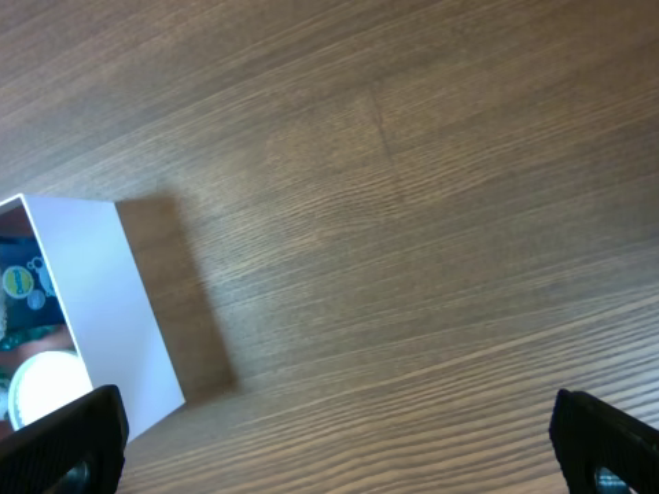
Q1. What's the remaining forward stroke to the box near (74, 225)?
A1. 24.0cm more.

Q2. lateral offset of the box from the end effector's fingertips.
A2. For the box: 21.2cm left.

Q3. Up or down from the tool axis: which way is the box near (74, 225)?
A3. The gripper should go down.

